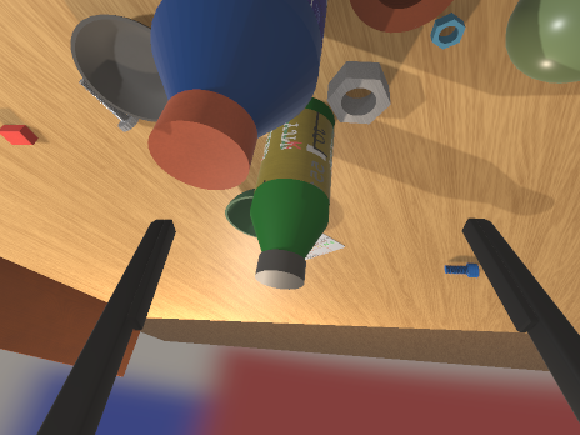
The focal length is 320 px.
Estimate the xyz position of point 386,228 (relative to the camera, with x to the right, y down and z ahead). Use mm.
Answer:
(118, 10, 400)

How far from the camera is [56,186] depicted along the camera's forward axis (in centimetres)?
41.7

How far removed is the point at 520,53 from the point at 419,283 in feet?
1.386

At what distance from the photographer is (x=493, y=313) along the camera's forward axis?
59.9 centimetres

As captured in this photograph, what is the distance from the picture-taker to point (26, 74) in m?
0.258

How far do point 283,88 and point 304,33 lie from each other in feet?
0.062

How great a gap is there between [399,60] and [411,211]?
191mm

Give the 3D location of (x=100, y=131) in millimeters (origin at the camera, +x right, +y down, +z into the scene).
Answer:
(-193, -89, 311)

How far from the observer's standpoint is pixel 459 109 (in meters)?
0.240

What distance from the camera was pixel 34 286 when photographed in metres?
0.783

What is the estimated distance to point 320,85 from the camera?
23.5 centimetres

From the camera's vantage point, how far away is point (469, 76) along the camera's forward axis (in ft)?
0.710

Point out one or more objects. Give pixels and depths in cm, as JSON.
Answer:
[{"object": "bolt", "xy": [125, 119], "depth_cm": 27.5}, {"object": "bottle", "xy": [241, 38], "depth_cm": 8.9}, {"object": "nut", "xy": [361, 105], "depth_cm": 23.6}, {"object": "bowl", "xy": [119, 64], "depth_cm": 23.4}]

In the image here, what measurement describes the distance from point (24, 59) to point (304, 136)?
24.3cm

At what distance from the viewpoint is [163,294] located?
798 mm
